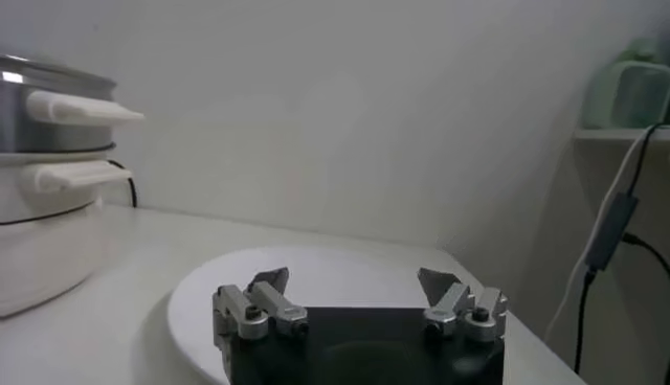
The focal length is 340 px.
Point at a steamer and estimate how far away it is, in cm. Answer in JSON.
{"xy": [42, 105], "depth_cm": 27.3}
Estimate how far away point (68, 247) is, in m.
0.33
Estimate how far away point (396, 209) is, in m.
0.70
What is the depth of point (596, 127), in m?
0.69
